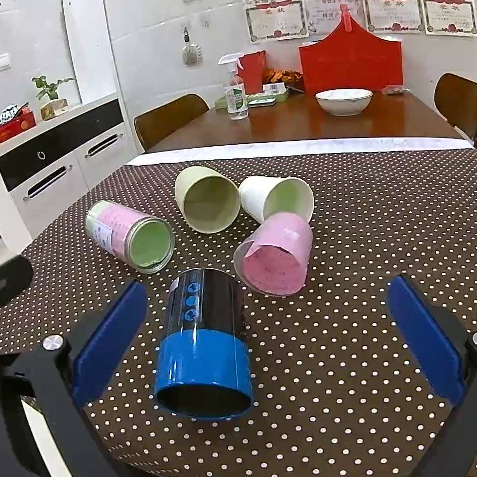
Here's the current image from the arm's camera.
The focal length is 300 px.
Prompt: If the photo is cropped starting at the lower edge, would the blue cup at (x=202, y=373) be removed before the pink cup at (x=272, y=261)? Answer in JSON.
Response: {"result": "yes"}

Prompt: With focus locked on the blue cup at (x=202, y=373), does the pink cup at (x=272, y=261) sit behind the focus or in front of the focus? Answer in JSON.
Response: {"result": "behind the focus"}

Prompt: Moving at the same steady speed straight from the camera, which could the gripper reach first, the blue cup at (x=202, y=373) or the pink cup at (x=272, y=261)? Answer in JSON.
Response: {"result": "the blue cup"}

Prompt: In a NumPy image array indexed as img[row, col] with row 0 at the top, is the row index of the blue cup at (x=202, y=373) larger than that of the pink cup at (x=272, y=261)? Answer in JSON.
Response: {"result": "yes"}

Prompt: Suppose a robot must pull the bowl at (x=334, y=101), not push it, so it lines up with the image centre. Which side of the bowl at (x=334, y=101) should the gripper hold, right or left? Answer in JSON.
Response: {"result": "left"}

